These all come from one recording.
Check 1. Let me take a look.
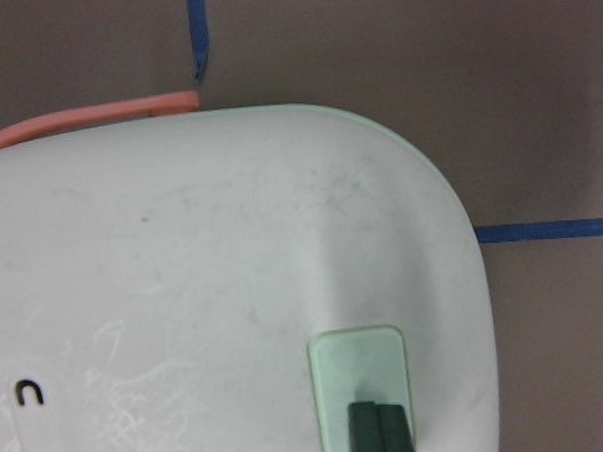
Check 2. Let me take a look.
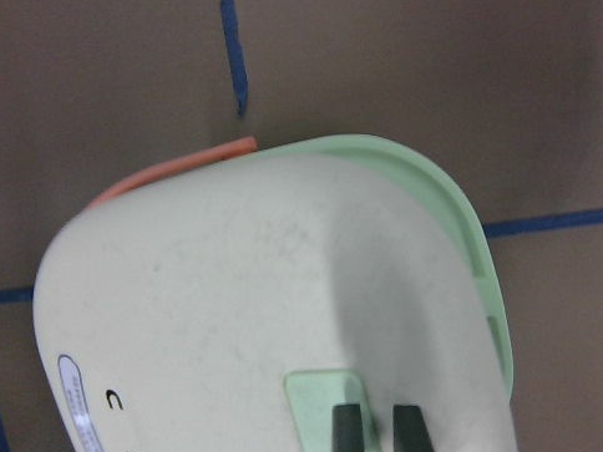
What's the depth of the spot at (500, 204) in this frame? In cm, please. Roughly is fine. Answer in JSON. {"answer_cm": 38}
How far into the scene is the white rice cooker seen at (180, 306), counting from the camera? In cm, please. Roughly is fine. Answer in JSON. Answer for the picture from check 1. {"answer_cm": 16}
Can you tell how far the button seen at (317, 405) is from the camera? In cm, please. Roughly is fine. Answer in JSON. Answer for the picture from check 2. {"answer_cm": 19}
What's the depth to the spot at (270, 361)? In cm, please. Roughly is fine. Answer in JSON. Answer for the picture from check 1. {"answer_cm": 16}
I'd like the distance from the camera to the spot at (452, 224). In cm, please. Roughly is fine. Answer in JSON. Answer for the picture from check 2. {"answer_cm": 27}
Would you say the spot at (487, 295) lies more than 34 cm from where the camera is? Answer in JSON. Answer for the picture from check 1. {"answer": false}
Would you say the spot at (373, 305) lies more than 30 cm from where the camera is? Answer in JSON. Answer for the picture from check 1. {"answer": false}
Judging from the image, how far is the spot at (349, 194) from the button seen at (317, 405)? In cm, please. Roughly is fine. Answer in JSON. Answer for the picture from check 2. {"answer_cm": 7}
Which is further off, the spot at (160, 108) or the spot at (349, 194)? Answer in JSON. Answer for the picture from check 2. {"answer": "spot at (160, 108)"}
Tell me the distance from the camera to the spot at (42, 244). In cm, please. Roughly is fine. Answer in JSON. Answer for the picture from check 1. {"answer_cm": 16}
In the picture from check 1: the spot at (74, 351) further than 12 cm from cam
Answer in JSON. {"answer": true}
